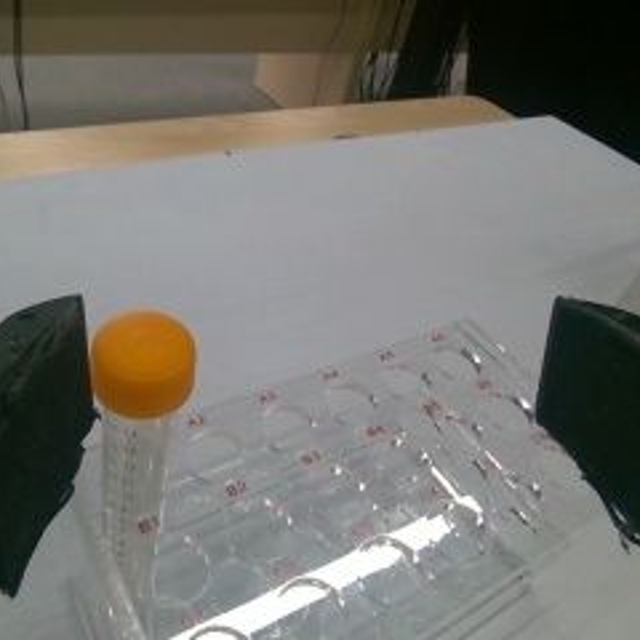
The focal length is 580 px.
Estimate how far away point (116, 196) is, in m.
0.375
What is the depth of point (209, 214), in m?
0.375
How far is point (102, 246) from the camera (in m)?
0.333
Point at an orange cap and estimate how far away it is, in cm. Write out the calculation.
Location: (145, 350)
Edge pixels: (144, 313), (144, 417)
Span in the image = 417 - 313 = 104 px
Real span ≈ 2.2 cm
Distance from the camera = focal length × real span / span in the image = 580 × 2.2 / 104 = 12.3 cm
